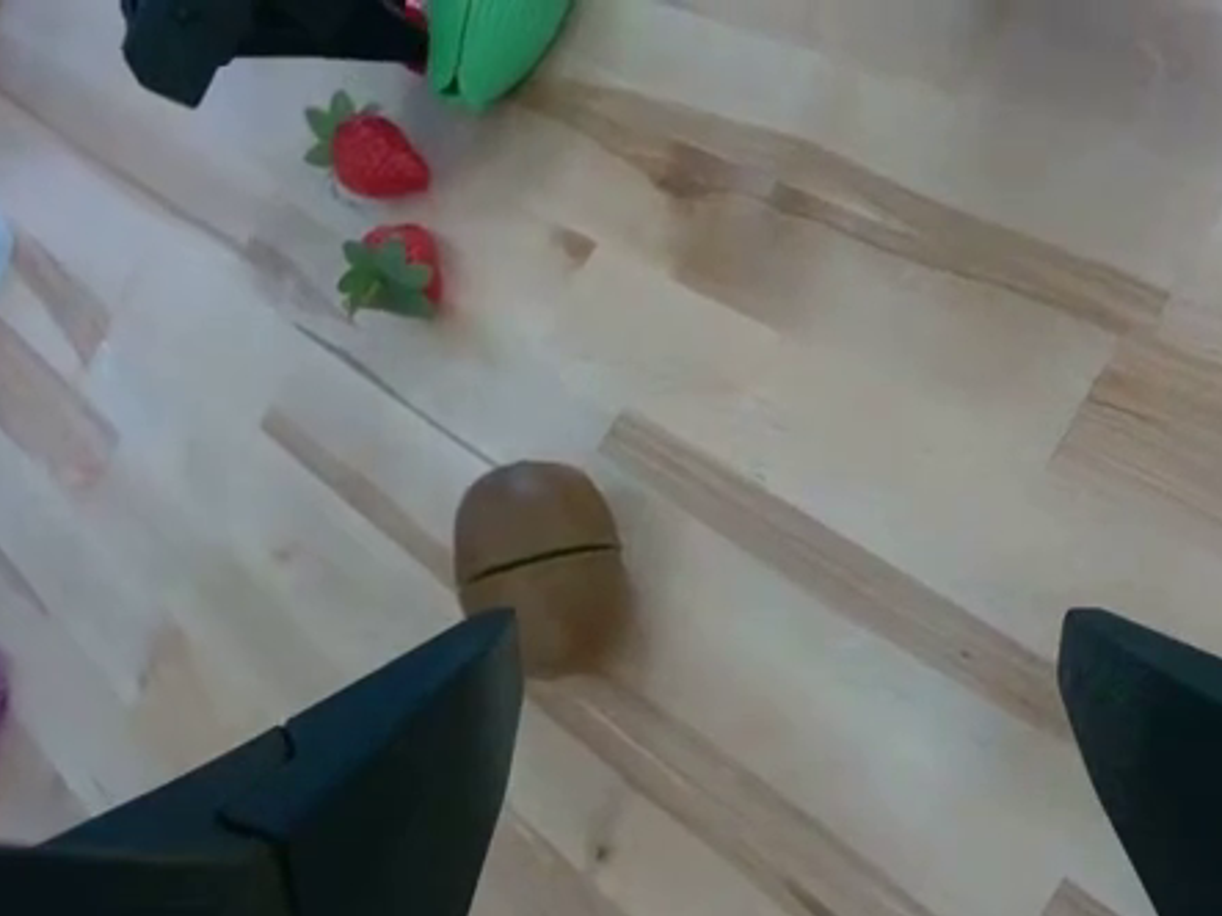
Operator: What does the small red strawberry at [390, 280] measure across? Use a full sentence.
Robot: The estimated width of the small red strawberry at [390, 280] is 32 mm.
Operator: From this vantage point, how far off is the kiwi-like ball at [536, 536]? Use a full sentence.
Robot: The depth of the kiwi-like ball at [536, 536] is 254 mm.
Operator: Teleop here, how wide is the kiwi-like ball at [536, 536] so I can set the jaws? Use a full sentence.
Robot: The physical width of the kiwi-like ball at [536, 536] comes out to 47 mm.
Operator: Could you tell me how far apart the small red strawberry at [390, 280] and the kiwi-like ball at [536, 536] really are? Use a full sentence.
Robot: The estimated distance from the kiwi-like ball at [536, 536] to the small red strawberry at [390, 280] is 129 mm.
Operator: Quick one: depth of the small red strawberry at [390, 280]? Use a full sentence.
Robot: In this image, the depth of the small red strawberry at [390, 280] is roughly 320 mm.
